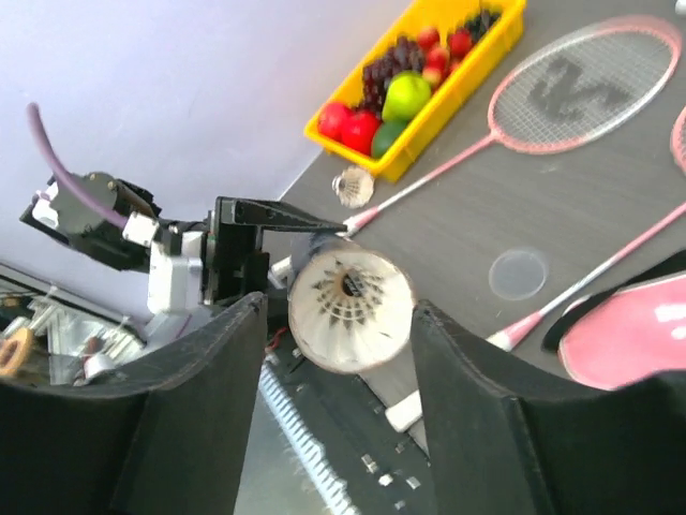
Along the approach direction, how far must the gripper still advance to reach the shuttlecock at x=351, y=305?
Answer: 4.1 centimetres
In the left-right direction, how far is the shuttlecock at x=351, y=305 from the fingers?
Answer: right 0.6 centimetres
